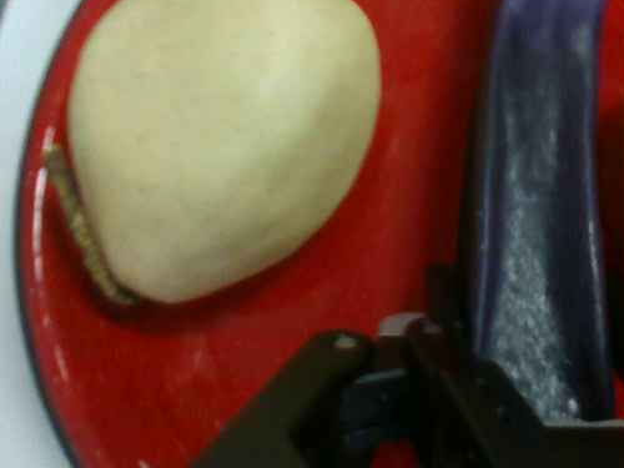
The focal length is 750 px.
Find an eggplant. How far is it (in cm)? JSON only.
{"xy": [531, 246], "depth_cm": 16.4}
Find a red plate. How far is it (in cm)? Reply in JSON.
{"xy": [142, 383], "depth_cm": 20.4}
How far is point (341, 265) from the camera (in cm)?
21.9
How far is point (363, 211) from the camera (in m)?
0.22
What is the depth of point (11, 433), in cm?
21.5
